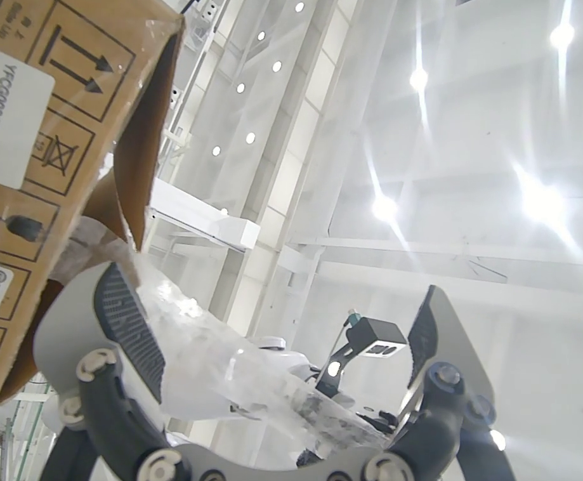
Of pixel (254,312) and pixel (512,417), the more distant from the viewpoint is pixel (254,312).
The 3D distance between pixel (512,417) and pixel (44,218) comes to 15.3 ft.
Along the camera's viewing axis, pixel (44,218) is 0.4 ft out.
